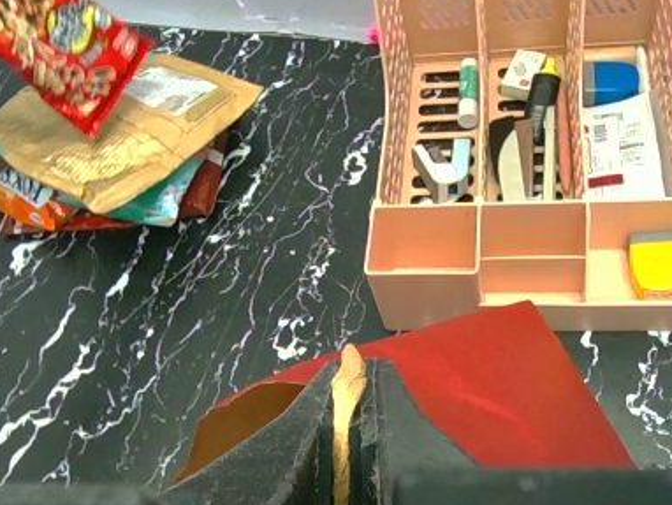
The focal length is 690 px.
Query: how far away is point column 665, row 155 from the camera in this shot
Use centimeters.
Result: 58.3 cm
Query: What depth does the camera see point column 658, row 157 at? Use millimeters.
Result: 583 mm
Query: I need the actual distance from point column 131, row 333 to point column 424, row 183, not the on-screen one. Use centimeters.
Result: 29.7 cm
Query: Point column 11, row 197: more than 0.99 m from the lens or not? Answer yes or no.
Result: no
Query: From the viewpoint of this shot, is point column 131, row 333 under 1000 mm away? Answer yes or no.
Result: yes
